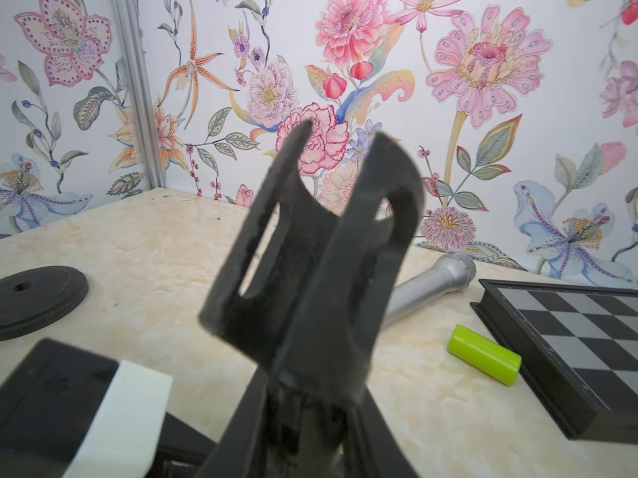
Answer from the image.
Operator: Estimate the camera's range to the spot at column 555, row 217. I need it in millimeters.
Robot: It's roughly 468 mm from the lens.
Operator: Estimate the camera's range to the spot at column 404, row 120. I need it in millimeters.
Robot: It's roughly 477 mm from the lens.
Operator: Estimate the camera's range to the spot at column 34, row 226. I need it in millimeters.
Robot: It's roughly 500 mm from the lens.
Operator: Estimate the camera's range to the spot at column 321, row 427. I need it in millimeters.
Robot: It's roughly 65 mm from the lens.
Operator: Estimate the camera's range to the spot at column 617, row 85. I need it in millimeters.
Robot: It's roughly 381 mm from the lens.
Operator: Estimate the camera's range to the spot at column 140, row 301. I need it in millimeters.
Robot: It's roughly 328 mm from the lens.
